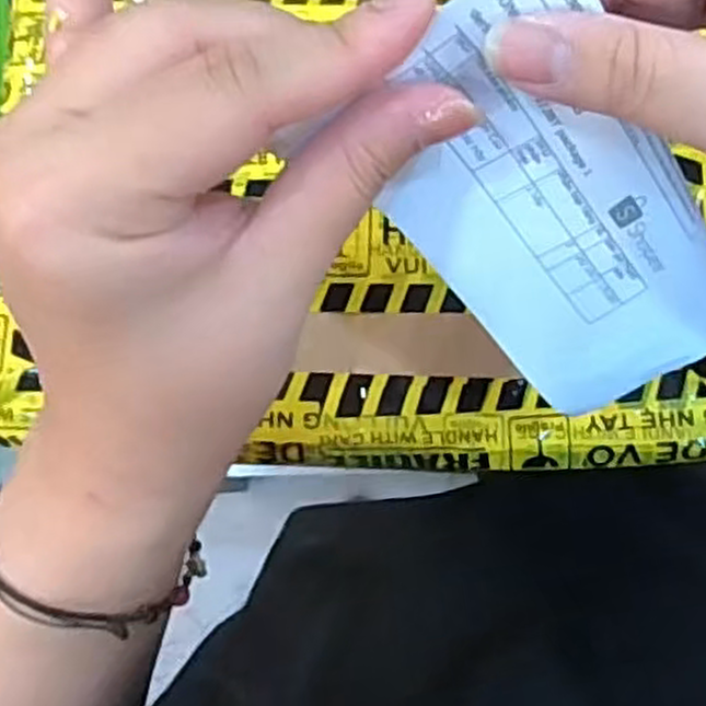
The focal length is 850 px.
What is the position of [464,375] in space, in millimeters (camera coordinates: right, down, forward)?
(43, 8, 313)

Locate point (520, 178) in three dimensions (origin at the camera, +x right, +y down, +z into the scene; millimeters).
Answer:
(43, -44, 206)

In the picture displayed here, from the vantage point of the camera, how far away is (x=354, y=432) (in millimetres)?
318

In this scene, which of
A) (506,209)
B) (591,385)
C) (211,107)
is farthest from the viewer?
(591,385)

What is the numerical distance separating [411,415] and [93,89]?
7.03 inches

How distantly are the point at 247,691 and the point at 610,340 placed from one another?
0.14 m

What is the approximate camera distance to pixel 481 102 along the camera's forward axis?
0.19 meters

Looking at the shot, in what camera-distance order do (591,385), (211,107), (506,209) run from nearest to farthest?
(211,107)
(506,209)
(591,385)

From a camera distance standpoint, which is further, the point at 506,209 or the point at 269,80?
the point at 506,209

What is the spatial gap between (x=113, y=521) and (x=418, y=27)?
0.14m

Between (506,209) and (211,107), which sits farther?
(506,209)

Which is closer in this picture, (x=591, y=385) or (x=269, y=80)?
(x=269, y=80)

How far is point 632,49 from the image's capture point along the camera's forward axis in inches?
6.35

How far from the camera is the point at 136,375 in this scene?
188 millimetres

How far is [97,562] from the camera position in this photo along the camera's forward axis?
227 millimetres

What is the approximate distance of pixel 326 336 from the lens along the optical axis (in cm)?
32.4

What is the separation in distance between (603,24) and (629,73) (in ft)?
0.04

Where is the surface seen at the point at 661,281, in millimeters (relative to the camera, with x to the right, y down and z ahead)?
(88, -20, 230)

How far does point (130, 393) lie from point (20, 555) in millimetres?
74

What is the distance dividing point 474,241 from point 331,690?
0.12 m

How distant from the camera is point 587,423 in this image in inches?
12.12

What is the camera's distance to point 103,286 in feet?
0.56

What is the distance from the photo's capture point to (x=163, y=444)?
0.674ft
